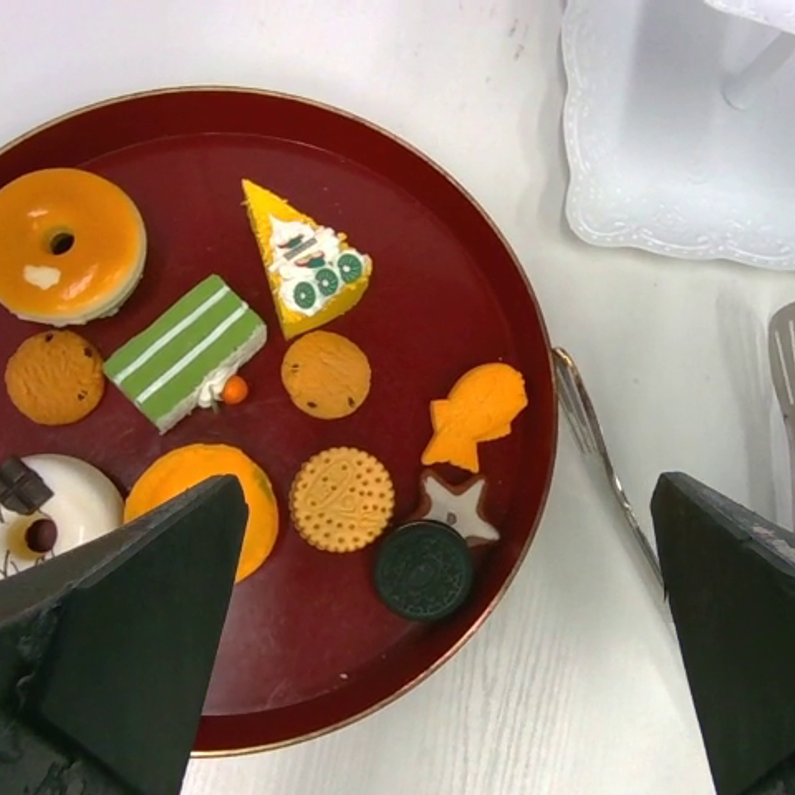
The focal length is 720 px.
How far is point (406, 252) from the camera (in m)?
0.371
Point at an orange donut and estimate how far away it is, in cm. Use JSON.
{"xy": [57, 236], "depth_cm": 30.8}
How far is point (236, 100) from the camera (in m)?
0.349
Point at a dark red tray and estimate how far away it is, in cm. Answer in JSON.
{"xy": [320, 655], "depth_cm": 32.4}
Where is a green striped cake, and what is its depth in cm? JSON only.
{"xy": [169, 368], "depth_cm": 30.8}
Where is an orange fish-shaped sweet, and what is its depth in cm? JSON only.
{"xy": [472, 418], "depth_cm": 34.6}
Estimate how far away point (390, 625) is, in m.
0.332
